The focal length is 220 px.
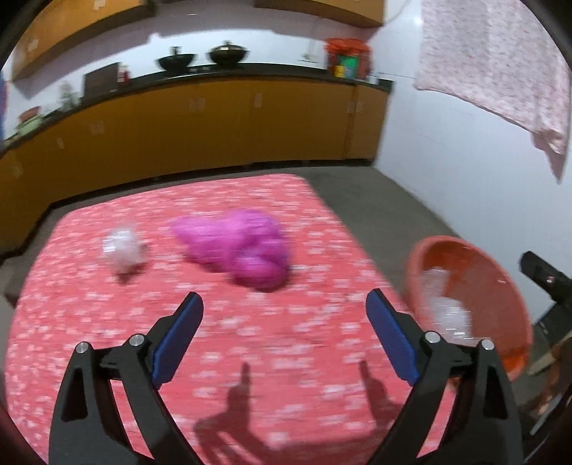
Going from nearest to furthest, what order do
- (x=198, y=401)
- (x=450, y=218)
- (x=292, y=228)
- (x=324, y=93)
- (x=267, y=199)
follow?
(x=198, y=401) → (x=292, y=228) → (x=267, y=199) → (x=450, y=218) → (x=324, y=93)

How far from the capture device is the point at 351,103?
1466 mm

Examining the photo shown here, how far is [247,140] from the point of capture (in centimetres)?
145.8

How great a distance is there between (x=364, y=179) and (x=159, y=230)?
5.462ft

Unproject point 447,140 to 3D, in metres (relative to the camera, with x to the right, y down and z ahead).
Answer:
(1.091, -0.622, 1.093)

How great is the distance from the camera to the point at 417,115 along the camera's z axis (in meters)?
1.280

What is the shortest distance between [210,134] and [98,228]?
4.163 ft

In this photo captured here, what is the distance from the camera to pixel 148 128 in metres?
1.153

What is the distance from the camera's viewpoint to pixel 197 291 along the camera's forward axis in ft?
0.705

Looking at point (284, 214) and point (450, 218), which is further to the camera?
point (450, 218)

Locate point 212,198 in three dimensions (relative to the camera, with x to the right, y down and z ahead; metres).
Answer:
(-0.125, -0.057, 0.360)

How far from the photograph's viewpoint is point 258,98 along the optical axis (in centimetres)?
128.4

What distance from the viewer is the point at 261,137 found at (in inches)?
58.21

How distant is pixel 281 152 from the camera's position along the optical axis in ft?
5.253

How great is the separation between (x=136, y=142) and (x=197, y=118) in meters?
0.473

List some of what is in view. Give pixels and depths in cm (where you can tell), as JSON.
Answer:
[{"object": "crumpled pink plastic bag", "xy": [243, 246], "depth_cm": 21.2}, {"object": "tub", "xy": [501, 286]}, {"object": "red flowered table", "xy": [250, 343], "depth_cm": 17.6}, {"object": "hanging flowered cloth", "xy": [501, 72]}, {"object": "small clear plastic wad", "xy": [121, 248]}]

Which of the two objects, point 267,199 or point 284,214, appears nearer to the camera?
point 284,214

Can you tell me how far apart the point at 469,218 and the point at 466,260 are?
44.35 inches
